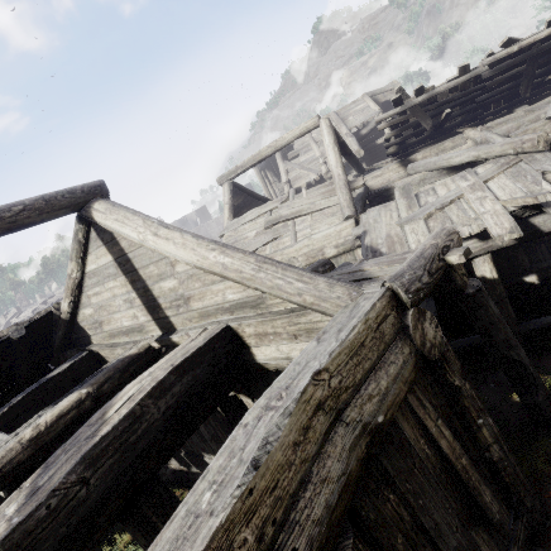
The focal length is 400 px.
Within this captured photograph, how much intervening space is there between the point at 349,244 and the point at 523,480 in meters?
7.44

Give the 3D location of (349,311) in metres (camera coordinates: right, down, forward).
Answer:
(0.71, 0.33, 4.03)

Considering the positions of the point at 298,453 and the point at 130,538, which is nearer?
the point at 298,453

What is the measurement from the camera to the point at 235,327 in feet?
17.9

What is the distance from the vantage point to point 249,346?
18.2 feet

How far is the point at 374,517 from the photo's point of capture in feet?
10.7

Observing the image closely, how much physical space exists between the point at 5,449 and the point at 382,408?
4.87 meters

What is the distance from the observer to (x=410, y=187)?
11.1 m

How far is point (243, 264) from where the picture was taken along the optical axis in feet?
16.3

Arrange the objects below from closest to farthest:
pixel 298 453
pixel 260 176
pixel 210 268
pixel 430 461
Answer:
pixel 298 453, pixel 430 461, pixel 210 268, pixel 260 176

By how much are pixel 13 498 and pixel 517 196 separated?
949 centimetres

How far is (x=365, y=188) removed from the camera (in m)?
15.1

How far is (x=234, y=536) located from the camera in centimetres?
240

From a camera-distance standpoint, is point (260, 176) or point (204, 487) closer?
point (204, 487)

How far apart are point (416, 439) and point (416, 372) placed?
1.90ft

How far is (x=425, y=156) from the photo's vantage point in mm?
16274

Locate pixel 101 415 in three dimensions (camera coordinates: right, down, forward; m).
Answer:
(-1.91, 1.49, 4.58)

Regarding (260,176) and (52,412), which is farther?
(260,176)

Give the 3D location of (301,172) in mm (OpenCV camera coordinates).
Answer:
(1594, -6547, 24793)

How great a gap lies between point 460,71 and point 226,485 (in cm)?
1545

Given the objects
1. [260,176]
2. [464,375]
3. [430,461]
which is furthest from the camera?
[260,176]

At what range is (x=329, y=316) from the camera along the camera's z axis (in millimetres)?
4433

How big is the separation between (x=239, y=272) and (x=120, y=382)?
3006mm
